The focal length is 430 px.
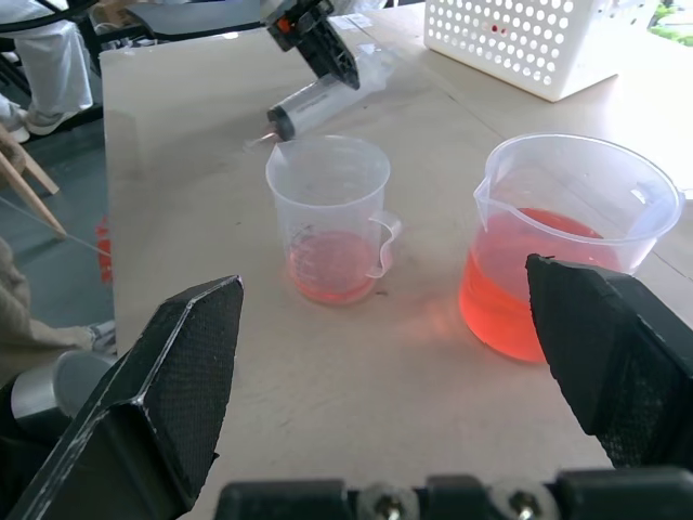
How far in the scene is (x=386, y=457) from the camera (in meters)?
0.21

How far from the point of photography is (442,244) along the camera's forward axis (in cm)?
31.8

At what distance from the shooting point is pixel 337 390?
0.786 feet

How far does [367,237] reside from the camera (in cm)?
24.9

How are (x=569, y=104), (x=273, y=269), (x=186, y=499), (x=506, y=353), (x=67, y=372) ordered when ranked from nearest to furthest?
(x=186, y=499), (x=506, y=353), (x=273, y=269), (x=67, y=372), (x=569, y=104)

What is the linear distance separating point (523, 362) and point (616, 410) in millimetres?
194

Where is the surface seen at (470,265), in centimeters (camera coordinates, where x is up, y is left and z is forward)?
(-0.2, -7.6, 25.4)

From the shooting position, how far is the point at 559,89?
1.458 feet

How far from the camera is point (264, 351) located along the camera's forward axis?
25.7cm

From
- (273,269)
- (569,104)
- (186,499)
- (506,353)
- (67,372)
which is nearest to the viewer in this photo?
(186,499)

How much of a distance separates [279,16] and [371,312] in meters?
0.28

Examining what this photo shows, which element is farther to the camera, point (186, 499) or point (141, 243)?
point (141, 243)

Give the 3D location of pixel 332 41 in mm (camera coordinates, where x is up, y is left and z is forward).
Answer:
(206, 10, 391)

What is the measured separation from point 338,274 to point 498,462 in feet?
0.44

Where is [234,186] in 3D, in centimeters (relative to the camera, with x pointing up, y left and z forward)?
(6.7, 9.6, 37.1)

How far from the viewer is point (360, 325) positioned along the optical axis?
271 millimetres

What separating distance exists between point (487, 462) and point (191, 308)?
0.627ft

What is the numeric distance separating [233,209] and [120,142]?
7.15 inches

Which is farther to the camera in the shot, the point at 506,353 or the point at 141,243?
the point at 141,243

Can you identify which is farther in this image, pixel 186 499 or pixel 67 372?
pixel 67 372

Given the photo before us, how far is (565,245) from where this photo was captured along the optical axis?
18.8 centimetres

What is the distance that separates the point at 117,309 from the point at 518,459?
260 millimetres

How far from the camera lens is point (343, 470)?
0.686 ft
